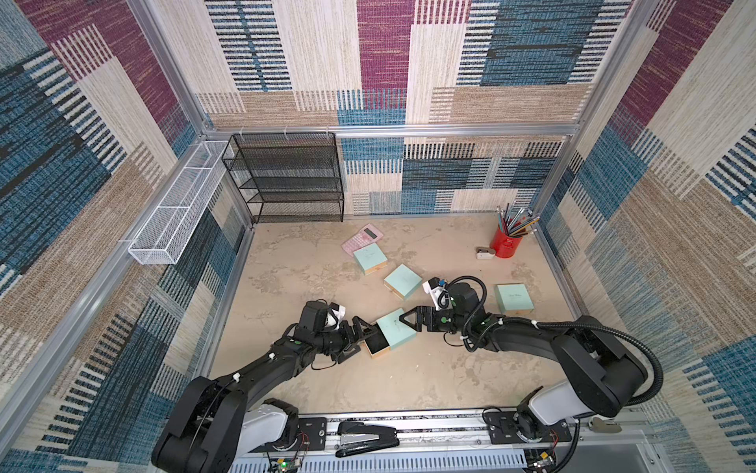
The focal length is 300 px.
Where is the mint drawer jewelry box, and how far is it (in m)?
(514, 297), 0.959 m
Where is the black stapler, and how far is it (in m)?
(354, 438), 0.736 m
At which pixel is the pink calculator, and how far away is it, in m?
(369, 235), 1.147 m
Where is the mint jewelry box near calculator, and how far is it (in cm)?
(370, 259), 105.4 cm
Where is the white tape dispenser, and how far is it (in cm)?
(485, 253), 108.6 cm
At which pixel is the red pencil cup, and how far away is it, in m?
(503, 245), 1.041 m
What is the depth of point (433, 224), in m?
1.211
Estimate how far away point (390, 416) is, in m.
0.785
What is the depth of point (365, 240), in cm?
113.1
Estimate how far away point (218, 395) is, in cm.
46.0
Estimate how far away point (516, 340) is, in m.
0.595
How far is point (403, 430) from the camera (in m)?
0.769
